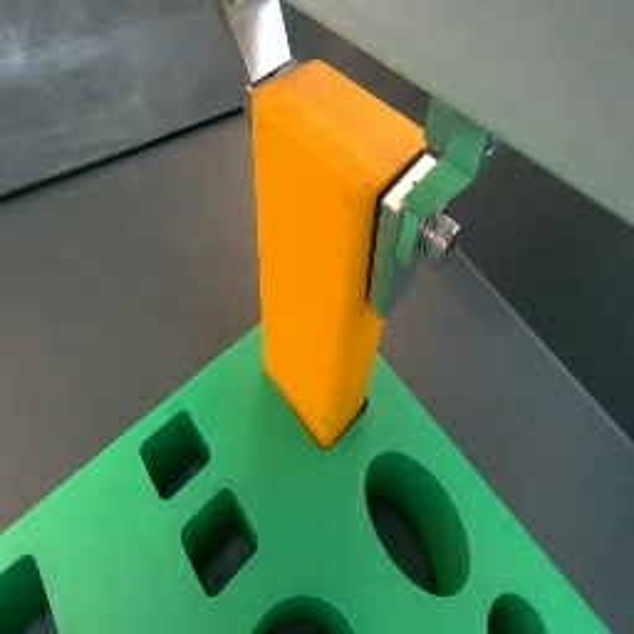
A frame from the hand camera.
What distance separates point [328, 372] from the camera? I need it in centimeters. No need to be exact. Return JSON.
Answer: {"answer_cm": 15}
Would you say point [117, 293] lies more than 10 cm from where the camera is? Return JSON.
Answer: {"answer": true}
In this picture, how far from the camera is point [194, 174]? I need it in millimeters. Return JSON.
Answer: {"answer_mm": 360}
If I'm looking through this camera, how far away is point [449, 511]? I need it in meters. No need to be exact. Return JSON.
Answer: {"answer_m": 0.19}
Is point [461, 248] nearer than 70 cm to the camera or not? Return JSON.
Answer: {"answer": true}
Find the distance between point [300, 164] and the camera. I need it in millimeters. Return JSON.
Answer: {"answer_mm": 114}
